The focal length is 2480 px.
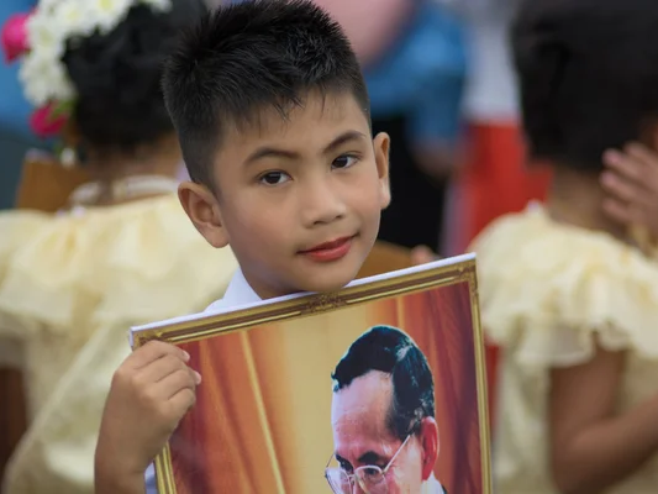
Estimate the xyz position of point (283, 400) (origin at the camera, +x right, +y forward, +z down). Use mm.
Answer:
(-53, 2904, 180)

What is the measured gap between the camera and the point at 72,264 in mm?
4947

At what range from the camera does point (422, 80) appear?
7.51 m

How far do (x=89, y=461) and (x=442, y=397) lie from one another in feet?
5.89

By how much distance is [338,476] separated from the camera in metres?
2.93

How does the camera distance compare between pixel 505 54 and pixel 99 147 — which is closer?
pixel 99 147

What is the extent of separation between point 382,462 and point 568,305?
1.73 m

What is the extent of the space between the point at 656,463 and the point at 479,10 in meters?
2.93

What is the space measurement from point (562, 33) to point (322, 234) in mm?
2169

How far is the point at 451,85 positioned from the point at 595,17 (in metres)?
2.87

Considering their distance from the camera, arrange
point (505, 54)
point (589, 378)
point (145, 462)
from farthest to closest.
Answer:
point (505, 54)
point (589, 378)
point (145, 462)

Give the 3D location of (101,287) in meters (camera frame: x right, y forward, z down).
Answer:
(-0.44, 4.85, 0.08)

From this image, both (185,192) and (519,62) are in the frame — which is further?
(519,62)

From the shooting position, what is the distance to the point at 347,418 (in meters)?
2.95

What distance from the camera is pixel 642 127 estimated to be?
490 centimetres

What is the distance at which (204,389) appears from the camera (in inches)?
112

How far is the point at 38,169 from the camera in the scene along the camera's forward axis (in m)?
5.43

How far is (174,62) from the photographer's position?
3.05 meters

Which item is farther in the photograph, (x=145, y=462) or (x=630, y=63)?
(x=630, y=63)

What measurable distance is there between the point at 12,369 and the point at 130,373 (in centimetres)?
247

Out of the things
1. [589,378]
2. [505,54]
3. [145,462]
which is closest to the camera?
[145,462]

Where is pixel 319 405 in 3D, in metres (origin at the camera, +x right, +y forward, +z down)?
(-0.01, 2.93, 0.19)

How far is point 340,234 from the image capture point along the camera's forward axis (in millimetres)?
2834
